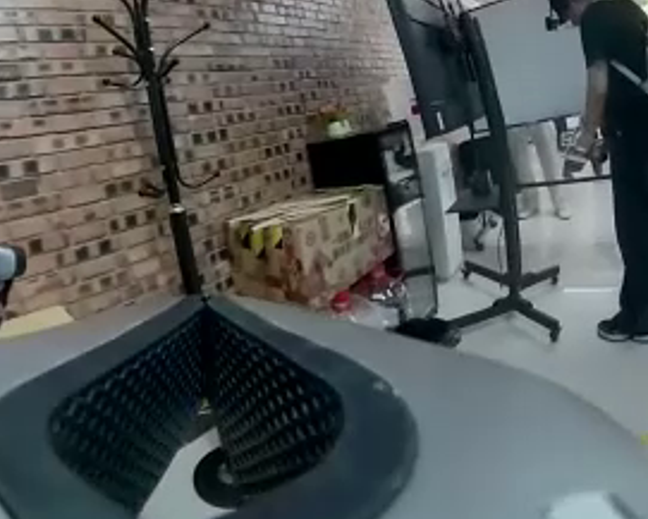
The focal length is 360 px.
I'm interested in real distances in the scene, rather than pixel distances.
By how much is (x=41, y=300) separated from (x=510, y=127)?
9.656 ft

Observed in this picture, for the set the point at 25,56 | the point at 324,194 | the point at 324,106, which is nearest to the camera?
the point at 25,56

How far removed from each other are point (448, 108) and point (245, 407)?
1.47 m

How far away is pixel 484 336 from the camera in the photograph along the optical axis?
6.212 feet

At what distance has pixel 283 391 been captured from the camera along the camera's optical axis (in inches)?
3.65

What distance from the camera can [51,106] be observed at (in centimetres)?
81.8

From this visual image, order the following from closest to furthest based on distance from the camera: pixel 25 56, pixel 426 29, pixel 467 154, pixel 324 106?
pixel 25 56, pixel 426 29, pixel 324 106, pixel 467 154

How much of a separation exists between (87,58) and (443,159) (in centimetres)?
213.3

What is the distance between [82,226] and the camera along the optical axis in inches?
38.78

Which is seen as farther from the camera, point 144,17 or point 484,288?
point 484,288

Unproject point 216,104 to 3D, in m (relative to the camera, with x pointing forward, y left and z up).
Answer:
(1.334, 0.423, 0.621)

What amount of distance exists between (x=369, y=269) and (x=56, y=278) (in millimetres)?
1163

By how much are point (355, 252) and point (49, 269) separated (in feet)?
3.56

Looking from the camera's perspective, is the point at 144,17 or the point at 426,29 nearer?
the point at 144,17

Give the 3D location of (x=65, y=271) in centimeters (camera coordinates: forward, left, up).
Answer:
(96.6, 77.4, -9.2)

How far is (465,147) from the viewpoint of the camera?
314.7 centimetres

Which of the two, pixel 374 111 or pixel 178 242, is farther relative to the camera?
pixel 374 111

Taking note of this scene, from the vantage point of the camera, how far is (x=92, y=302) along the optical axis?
41.52 inches

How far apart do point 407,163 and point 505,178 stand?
464 millimetres

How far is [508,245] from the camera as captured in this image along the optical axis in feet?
6.01

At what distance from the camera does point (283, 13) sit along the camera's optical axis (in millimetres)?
1608

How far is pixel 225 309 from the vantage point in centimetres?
10.9

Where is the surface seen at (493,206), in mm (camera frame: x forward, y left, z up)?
(1710, -786, 201)
